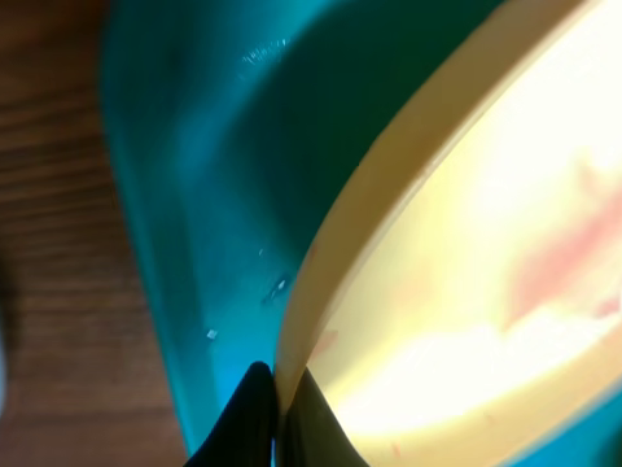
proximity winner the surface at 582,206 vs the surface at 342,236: The surface at 342,236.
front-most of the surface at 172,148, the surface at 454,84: The surface at 454,84.
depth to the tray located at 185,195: 12.8 centimeters.
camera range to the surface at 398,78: 12.1 centimeters.
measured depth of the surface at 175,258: 13.6 centimeters.
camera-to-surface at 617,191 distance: 13.4 centimeters.
